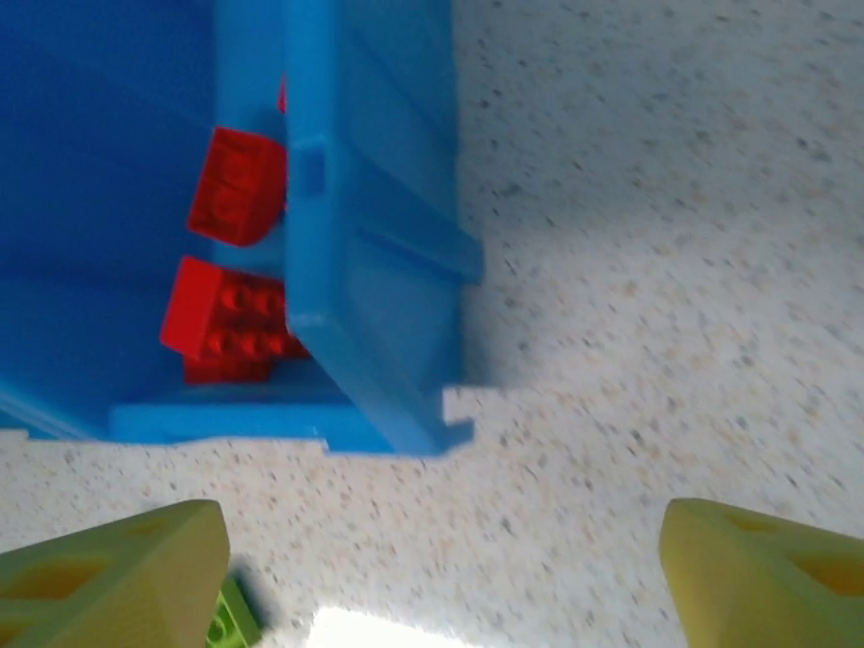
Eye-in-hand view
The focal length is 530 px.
- distance from fingertips to the studs-up green lego: 19.4 cm
